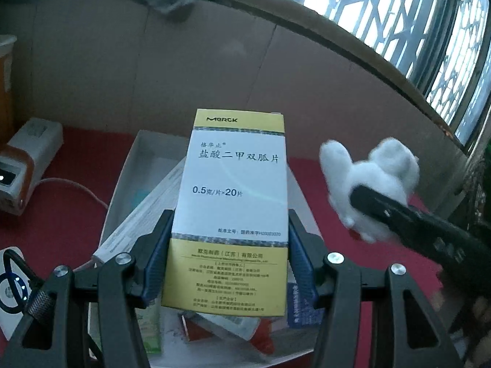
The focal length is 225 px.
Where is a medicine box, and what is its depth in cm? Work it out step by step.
Location: (231, 202)
Edges: (175, 209), (288, 217)
Span in the image = sqrt((288 - 175)**2 + (217 - 209)**2) = 113 px
Actual span ~ 5.5 cm
Distance = focal length * actual span / span in the image = 225 * 5.5 / 113 = 11.0 cm
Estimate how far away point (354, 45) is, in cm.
41.2
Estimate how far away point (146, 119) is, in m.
0.362
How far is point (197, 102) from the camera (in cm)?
36.9
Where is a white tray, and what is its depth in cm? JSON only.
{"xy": [124, 174], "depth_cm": 25.8}
